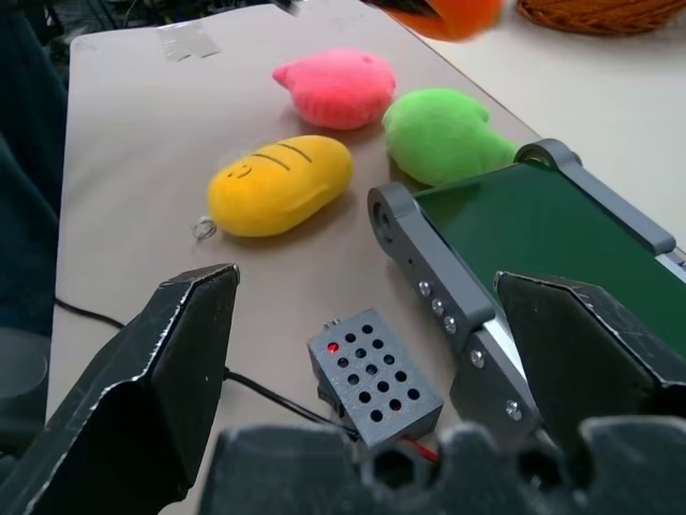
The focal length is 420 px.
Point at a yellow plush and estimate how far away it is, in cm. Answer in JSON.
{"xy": [281, 185], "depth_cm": 26.7}
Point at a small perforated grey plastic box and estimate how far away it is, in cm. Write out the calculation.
Pixel: (376, 378)
Edges: (329, 326), (407, 434)
Size in the image = sqrt((407 - 329)^2 + (434 - 326)^2) = 133 px
Real size: about 6.2 cm
Depth = focal length * real size / size in the image = 420 * 6.2 / 133 = 19.6 cm
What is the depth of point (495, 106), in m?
0.41
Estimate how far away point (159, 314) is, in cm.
6.7
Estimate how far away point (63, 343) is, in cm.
24.4
